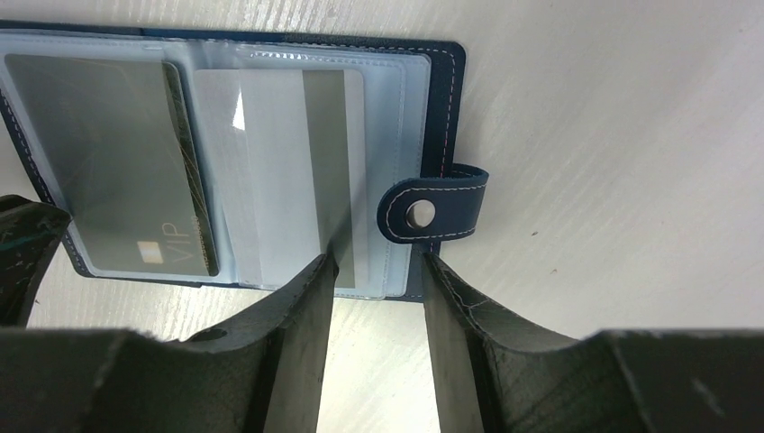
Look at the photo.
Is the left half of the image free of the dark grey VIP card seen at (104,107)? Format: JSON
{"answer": "no"}
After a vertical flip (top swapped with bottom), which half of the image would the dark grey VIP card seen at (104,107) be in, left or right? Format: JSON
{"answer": "left"}
